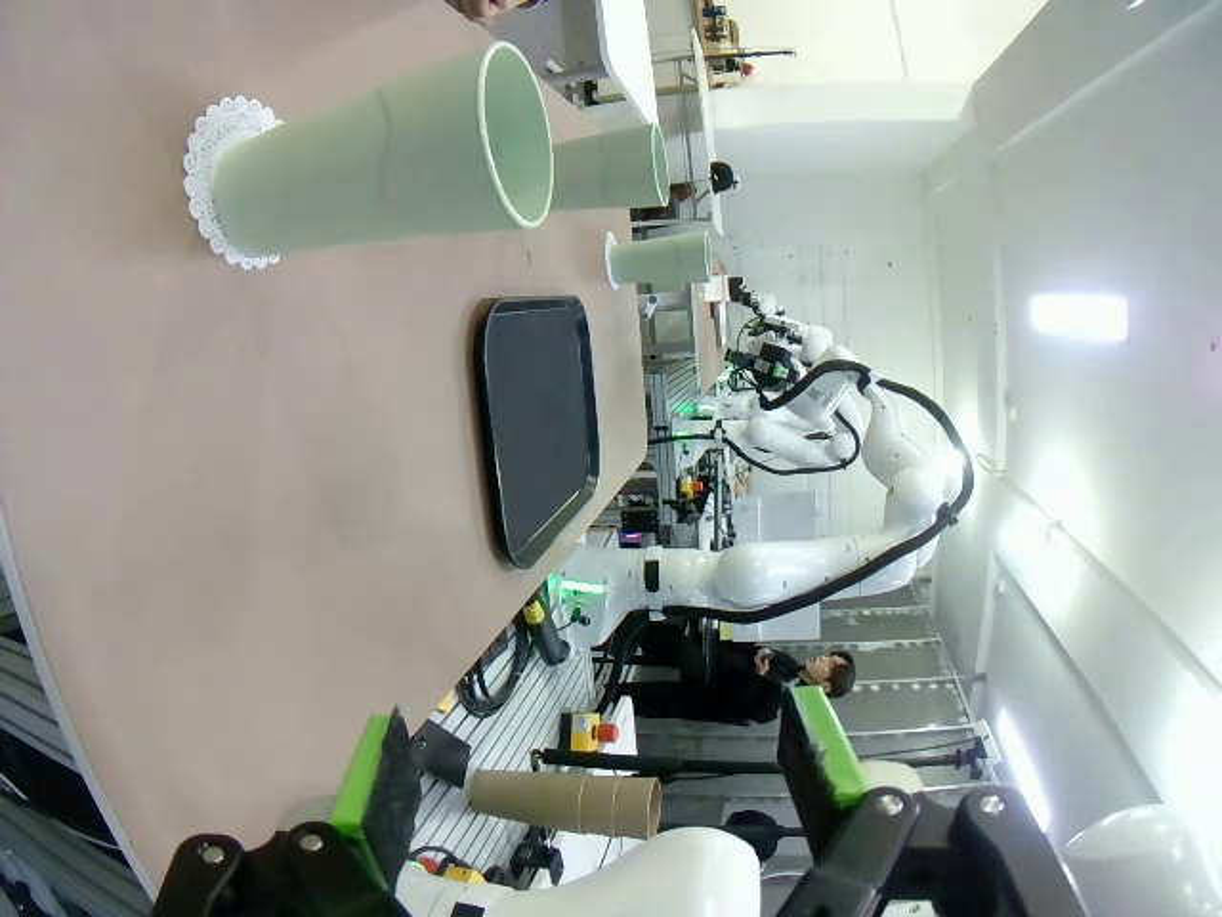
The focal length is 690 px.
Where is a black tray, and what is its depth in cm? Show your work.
Pixel: (531, 342)
Opposite edges: (527, 298), (549, 548)
Span in pixels = sqrt((549 - 527)**2 + (548 - 298)**2) = 251 px
True span ~ 26.6 cm
Depth = focal length * true span / span in pixels = 690 * 26.6 / 251 = 73.1 cm
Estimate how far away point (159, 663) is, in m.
0.263
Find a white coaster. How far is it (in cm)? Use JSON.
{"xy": [239, 119], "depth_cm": 29.2}
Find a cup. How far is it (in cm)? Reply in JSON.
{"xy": [443, 151], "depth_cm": 25.1}
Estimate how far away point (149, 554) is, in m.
0.262
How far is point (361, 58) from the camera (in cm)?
38.6
